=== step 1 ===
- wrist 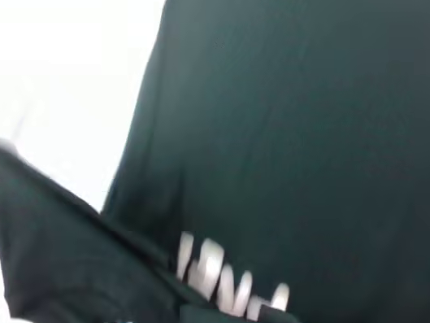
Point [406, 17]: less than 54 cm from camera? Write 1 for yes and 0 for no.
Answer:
1
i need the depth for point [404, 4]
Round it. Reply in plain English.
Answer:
36 cm or so.
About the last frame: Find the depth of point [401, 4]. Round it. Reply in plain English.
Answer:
36 cm or so.
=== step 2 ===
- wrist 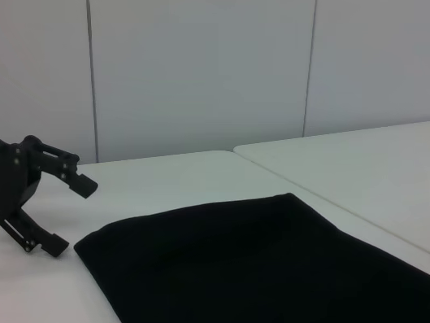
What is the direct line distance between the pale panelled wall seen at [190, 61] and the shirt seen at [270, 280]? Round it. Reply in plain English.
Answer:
I'd say 49 cm.
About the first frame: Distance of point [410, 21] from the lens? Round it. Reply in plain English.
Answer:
The depth is 35 cm.
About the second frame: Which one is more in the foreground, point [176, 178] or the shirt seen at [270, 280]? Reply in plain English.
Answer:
Pretty sure it's the shirt seen at [270, 280].
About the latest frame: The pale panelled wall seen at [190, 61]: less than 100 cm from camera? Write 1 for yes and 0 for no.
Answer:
1
